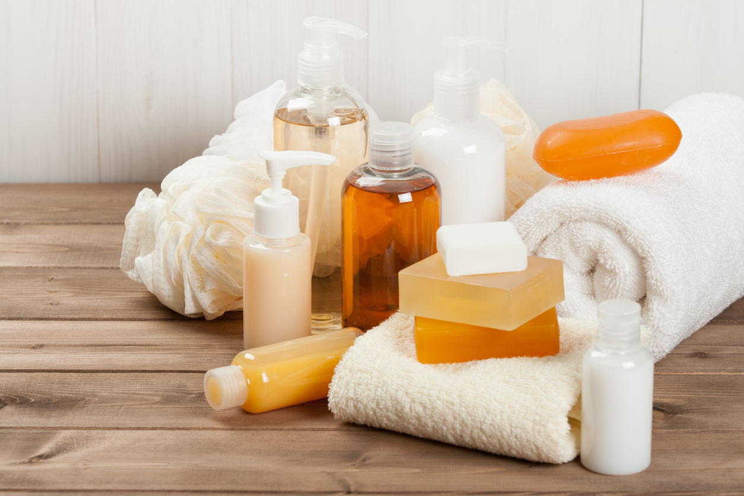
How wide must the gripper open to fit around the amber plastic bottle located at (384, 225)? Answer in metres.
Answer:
0.055 metres, roughly.
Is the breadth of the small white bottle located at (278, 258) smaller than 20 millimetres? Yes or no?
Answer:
No.
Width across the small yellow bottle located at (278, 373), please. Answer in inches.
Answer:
It's about 1.3 inches across.
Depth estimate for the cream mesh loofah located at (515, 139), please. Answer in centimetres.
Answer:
Around 83.0 centimetres.
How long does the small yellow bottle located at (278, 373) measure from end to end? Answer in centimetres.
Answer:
Best guess, 9.0 centimetres.
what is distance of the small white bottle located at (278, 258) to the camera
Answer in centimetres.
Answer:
It's about 67.6 centimetres away.
